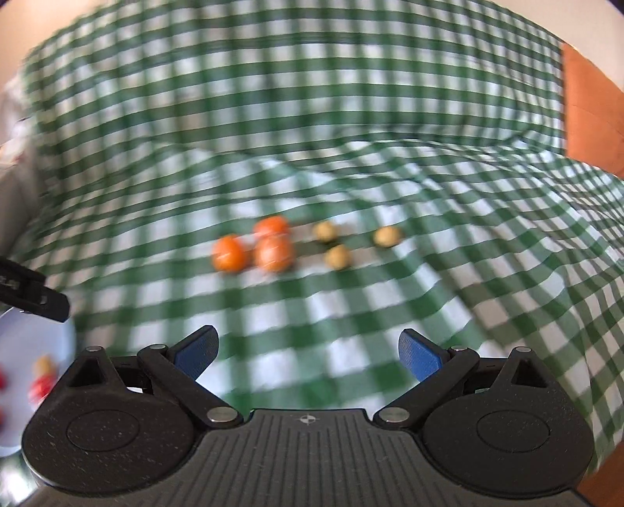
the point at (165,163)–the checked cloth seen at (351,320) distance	16.5 in
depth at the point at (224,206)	15.0 in
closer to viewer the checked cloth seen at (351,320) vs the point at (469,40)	The checked cloth seen at (351,320)
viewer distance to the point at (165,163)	17.9 in
